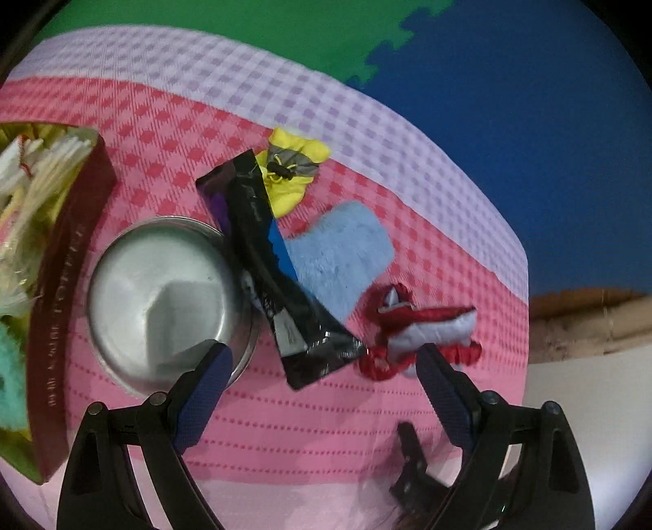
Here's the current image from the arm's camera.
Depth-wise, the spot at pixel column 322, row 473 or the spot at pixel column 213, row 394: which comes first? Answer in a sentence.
Depth-wise, of the spot at pixel column 322, row 473 and the spot at pixel column 213, row 394, the nearer is the spot at pixel column 213, row 394.
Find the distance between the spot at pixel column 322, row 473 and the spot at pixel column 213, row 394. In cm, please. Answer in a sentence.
Measured in 3D, the distance from the spot at pixel column 322, row 473 to the spot at pixel column 213, row 394 is 15.3 cm.
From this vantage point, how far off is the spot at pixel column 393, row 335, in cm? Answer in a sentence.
From the viewpoint of this photo, the spot at pixel column 393, row 335 is 19.1 cm away.
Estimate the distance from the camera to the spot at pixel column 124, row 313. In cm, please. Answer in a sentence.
From the lens, the spot at pixel column 124, row 313 is about 9.9 cm away.
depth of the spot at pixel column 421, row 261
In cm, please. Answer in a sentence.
From where the picture was taken, the spot at pixel column 421, row 261 is about 26.8 cm away.
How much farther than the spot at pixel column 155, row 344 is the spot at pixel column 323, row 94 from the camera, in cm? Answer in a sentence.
Compared with the spot at pixel column 155, row 344, the spot at pixel column 323, row 94 is farther from the lens by 14.3 cm.
